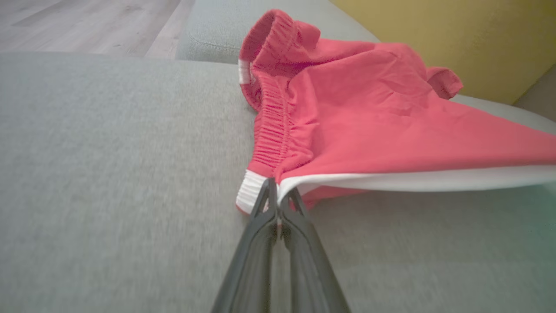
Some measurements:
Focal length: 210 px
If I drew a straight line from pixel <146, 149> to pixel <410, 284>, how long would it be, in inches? About 7 in.
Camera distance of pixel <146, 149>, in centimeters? About 14 cm.
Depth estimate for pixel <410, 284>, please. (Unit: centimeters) About 11 cm.
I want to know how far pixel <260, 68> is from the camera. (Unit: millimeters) About 152 mm.
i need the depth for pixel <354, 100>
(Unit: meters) About 0.19 m.
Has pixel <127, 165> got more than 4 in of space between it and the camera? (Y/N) Y.
